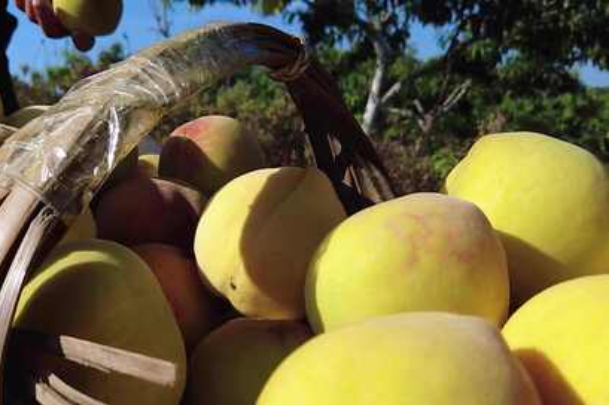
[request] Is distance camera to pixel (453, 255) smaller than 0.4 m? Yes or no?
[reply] No
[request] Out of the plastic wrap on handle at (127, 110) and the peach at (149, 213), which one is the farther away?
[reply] The peach, I'd say.
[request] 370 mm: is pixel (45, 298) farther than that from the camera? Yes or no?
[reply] Yes
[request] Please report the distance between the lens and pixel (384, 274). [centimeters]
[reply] The camera is 64.6 cm from pixel (384, 274).
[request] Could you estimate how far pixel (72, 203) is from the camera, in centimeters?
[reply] Around 60.5 cm.
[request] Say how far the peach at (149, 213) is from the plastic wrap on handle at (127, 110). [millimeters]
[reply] About 230 mm apart.
